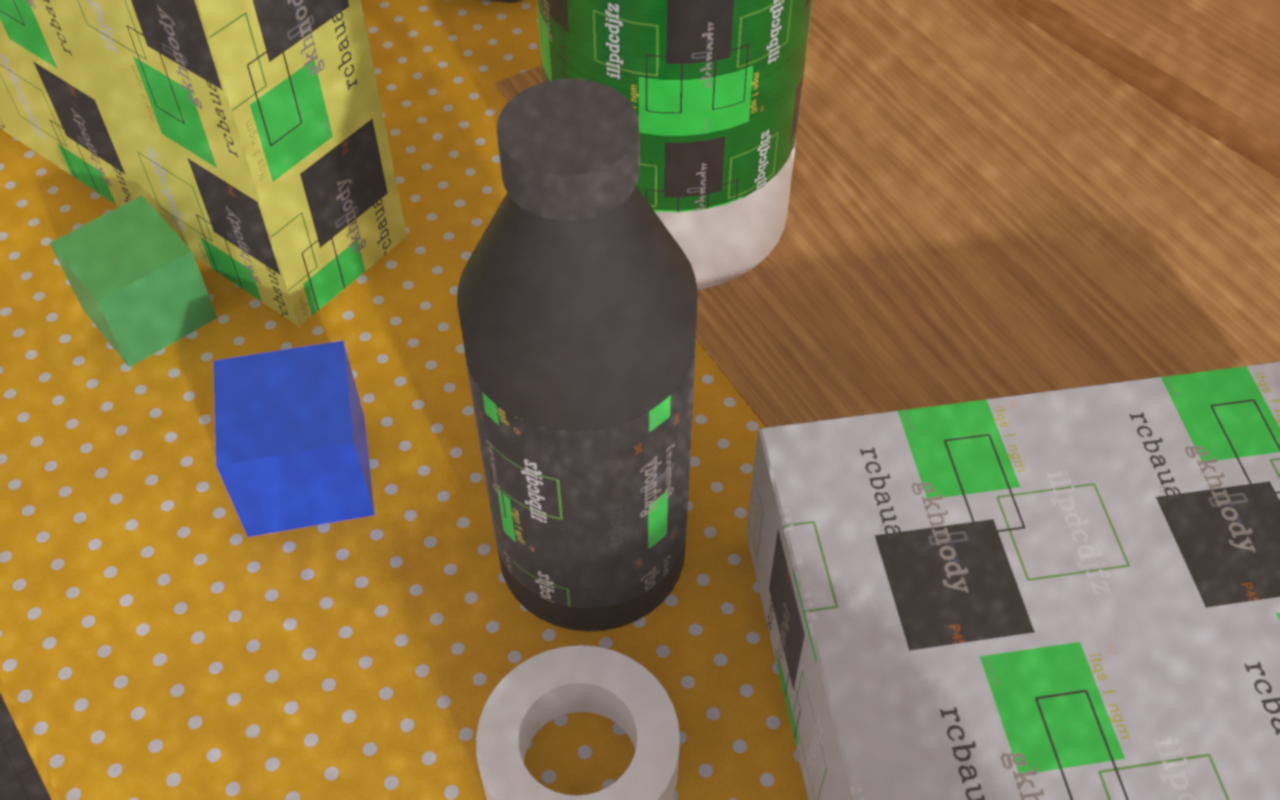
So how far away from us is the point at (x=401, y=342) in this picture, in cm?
47.5 cm.

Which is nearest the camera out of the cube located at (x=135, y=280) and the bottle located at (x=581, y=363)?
The bottle.

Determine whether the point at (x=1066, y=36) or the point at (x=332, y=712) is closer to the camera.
The point at (x=332, y=712).

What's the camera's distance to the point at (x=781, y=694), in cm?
39.6 cm.

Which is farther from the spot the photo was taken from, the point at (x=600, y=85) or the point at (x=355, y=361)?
The point at (x=355, y=361).

